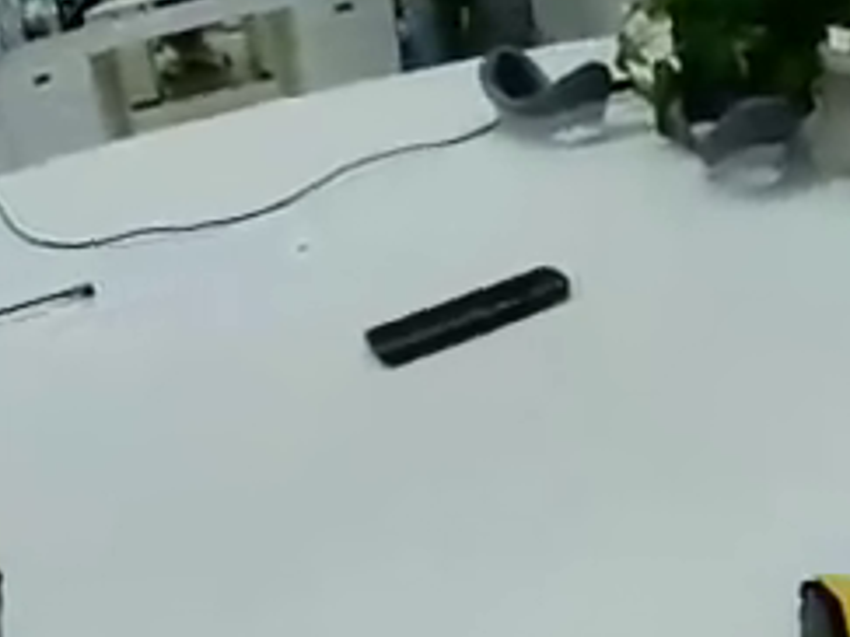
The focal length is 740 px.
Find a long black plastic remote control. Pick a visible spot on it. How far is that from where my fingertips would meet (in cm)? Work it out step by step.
Where the fingertips would meet: pixel (395, 499), depth ≈ 12.4 cm
Long black plastic remote control: pixel (491, 309), depth ≈ 50.3 cm
Ahead = object depth − fingertip depth = 50.3 − 12.4 = 37.9 cm
Right of the fingertips ≈ 5.8 cm
Down from the fingertips ≈ 1.5 cm
Straight-line distance = √(ahead² + right² + down²) = √(37.9² + 5.8² + 1.5²) = 38.4 cm
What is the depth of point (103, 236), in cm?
75.2
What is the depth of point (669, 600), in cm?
27.5
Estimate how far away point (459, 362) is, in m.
0.467
